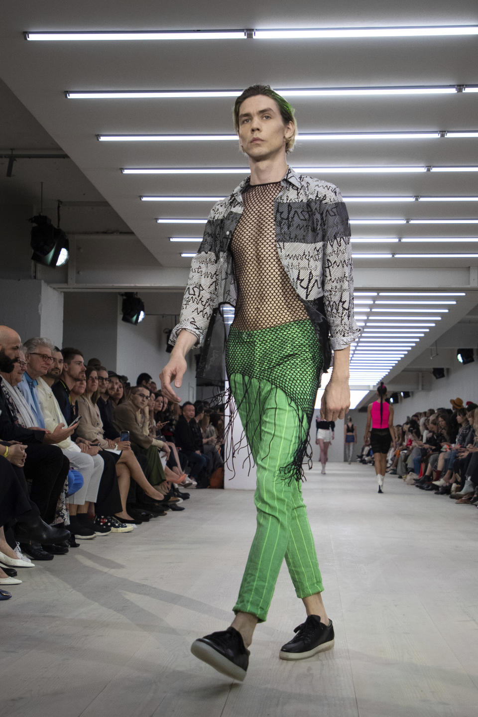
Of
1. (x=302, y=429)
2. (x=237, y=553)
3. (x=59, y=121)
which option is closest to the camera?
(x=302, y=429)

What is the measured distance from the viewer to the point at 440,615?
2.45m

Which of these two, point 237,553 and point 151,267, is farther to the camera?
point 151,267

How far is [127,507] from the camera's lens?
560cm

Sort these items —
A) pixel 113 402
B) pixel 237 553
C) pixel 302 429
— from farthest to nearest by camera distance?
pixel 113 402 → pixel 237 553 → pixel 302 429

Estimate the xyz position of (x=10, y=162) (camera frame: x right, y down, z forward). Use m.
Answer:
(-2.28, -1.96, 7.45)

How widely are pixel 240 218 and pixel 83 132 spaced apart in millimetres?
4175

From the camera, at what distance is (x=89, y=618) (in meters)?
2.31

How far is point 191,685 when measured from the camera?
1.64 m

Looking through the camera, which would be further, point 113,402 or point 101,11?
point 113,402

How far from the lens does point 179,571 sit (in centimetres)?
323

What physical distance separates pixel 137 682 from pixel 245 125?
1.38m

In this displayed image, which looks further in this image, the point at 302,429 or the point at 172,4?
the point at 172,4

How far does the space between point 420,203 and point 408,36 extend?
310 centimetres

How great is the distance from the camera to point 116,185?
6941 mm

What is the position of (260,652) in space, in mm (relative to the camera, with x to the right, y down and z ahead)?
(55, 759, 1932)

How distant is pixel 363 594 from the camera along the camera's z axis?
278cm

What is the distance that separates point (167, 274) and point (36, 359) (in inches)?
233

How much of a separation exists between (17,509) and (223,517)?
9.94 ft

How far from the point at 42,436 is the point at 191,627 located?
5.72 ft

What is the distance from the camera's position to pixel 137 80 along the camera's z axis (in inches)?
191

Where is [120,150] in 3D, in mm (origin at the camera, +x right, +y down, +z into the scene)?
(-966, -1690, 6086)

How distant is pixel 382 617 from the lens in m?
2.39
